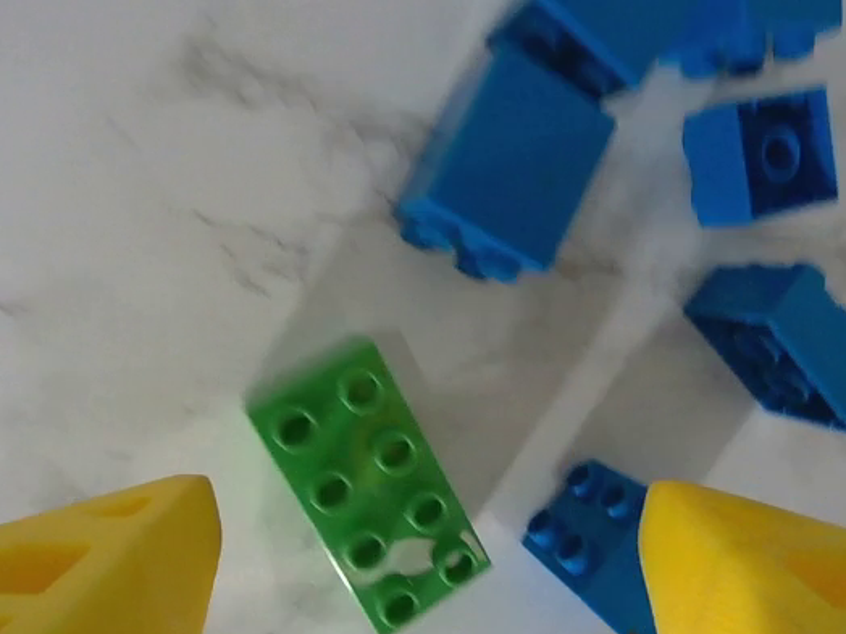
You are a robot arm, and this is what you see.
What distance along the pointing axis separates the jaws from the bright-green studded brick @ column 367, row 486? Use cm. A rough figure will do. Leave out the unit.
3
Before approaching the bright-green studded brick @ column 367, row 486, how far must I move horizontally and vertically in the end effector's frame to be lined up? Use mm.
14 to the left and 29 down
